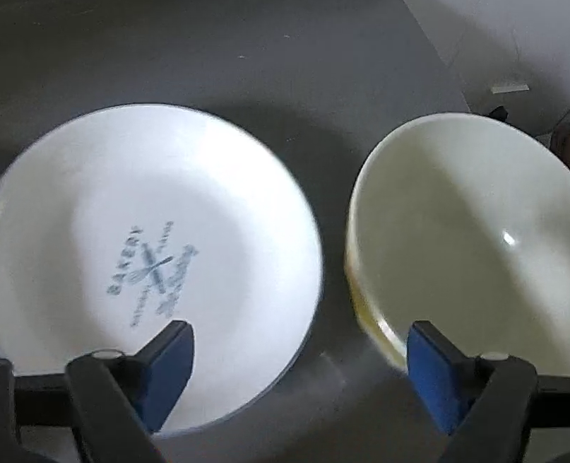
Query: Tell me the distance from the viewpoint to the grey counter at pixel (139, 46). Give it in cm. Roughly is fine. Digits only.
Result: 35
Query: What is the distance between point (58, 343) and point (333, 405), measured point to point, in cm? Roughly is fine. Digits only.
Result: 15
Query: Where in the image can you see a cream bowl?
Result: (482, 247)
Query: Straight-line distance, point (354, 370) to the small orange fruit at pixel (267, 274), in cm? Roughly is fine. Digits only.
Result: Small orange fruit not visible.
